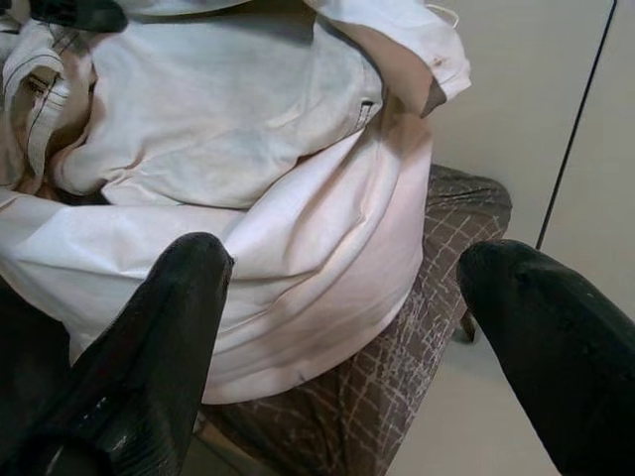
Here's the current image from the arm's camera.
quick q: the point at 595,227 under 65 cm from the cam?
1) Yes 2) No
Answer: 1) Yes
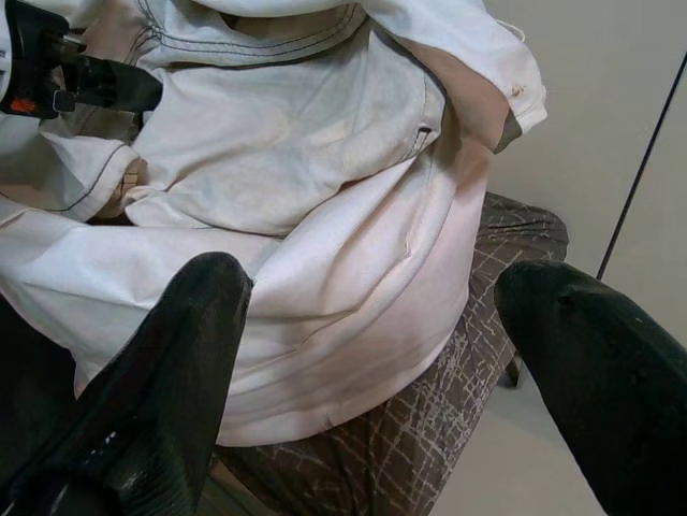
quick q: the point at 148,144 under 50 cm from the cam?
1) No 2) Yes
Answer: 2) Yes
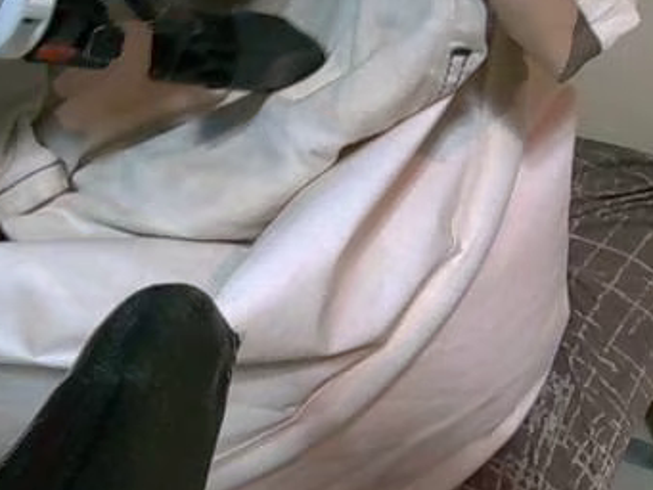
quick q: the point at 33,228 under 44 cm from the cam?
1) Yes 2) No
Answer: 1) Yes
